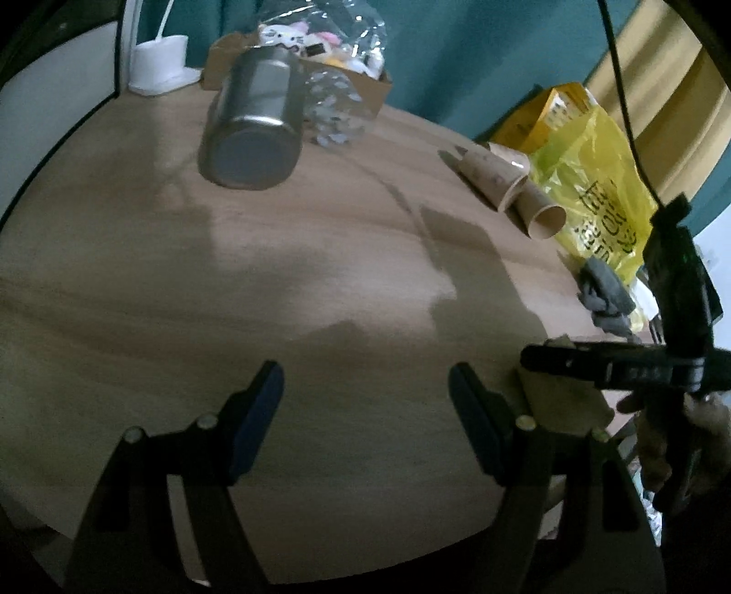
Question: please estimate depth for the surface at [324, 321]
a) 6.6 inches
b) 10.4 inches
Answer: a) 6.6 inches

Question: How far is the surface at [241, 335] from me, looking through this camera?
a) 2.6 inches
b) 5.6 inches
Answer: b) 5.6 inches

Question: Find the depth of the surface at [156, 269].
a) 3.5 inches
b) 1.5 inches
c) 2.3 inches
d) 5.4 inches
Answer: d) 5.4 inches

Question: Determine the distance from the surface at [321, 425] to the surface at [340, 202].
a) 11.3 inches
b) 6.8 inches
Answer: b) 6.8 inches

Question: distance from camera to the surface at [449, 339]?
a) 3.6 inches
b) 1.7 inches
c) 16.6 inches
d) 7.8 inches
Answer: d) 7.8 inches

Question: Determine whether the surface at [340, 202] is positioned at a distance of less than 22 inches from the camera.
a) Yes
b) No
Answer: a) Yes

